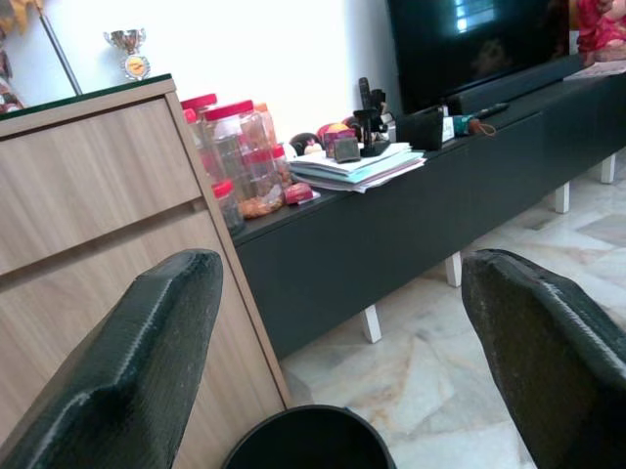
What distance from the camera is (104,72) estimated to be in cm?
96.6

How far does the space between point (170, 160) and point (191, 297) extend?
1.761ft

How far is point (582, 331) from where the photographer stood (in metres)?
0.062

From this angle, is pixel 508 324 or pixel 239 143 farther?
pixel 239 143

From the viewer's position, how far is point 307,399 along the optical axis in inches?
41.40

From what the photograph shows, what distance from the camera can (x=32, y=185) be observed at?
1.612 feet

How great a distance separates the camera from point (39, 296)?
1.712 ft

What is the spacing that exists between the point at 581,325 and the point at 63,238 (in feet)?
1.943

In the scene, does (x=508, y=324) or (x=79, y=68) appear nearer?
(x=508, y=324)

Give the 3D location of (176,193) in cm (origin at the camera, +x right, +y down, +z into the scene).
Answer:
(-20.3, -5.3, 58.6)

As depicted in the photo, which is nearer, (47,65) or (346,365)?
(47,65)

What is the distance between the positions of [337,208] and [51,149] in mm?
582

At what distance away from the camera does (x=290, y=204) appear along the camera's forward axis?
0.949m

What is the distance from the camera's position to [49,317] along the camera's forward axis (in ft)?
1.747

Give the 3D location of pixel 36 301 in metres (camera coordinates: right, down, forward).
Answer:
(-0.367, 0.095, 0.521)

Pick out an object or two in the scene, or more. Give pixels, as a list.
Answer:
- dark flat television screen [469, 38]

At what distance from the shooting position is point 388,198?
992 mm

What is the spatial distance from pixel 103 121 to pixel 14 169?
0.386 ft
